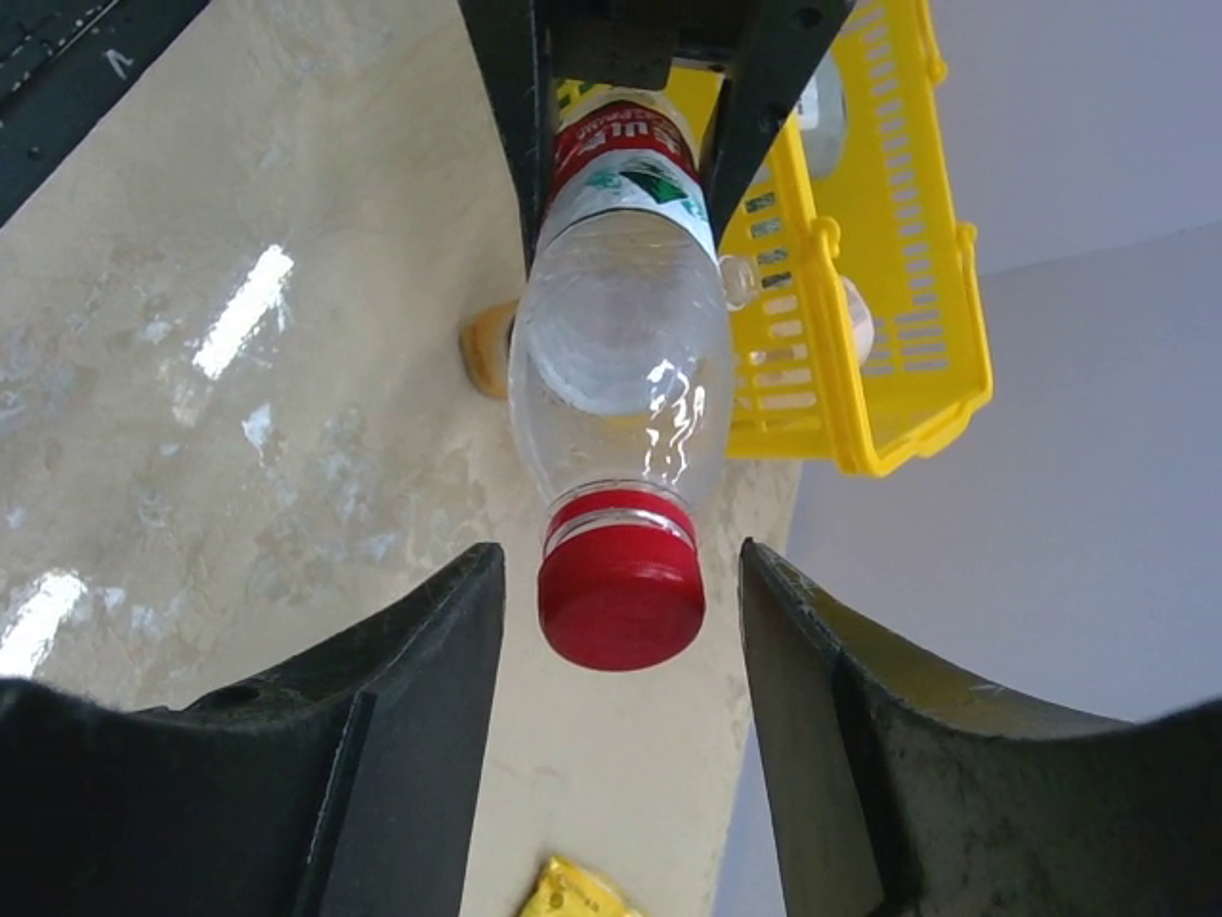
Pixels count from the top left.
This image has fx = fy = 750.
(1) The red cap @ <621, 587> is how far from the camera? Roughly is fine.
Solution: The depth of the red cap @ <621, 587> is 0.13 m.
(2) Next, the distance between the yellow chip bag @ <569, 889> and the red cap @ <621, 587>. Roughly is fine.
Solution: The vector from the yellow chip bag @ <569, 889> to the red cap @ <621, 587> has a length of 0.48 m.
(3) How much is the width of the bottle @ <621, 367>? Roughly is fine.
Solution: The bottle @ <621, 367> is roughly 0.05 m across.
(4) For my lab report, what is the width of the red cap @ <621, 587>? Roughly is fine.
Solution: A grasp on the red cap @ <621, 587> requires a jaw opening of about 0.03 m.
(5) I need to know which of the bottle @ <621, 367> and the yellow chip bag @ <569, 889> is farther from the camera.
Solution: Of the bottle @ <621, 367> and the yellow chip bag @ <569, 889>, the camera is farther from the yellow chip bag.
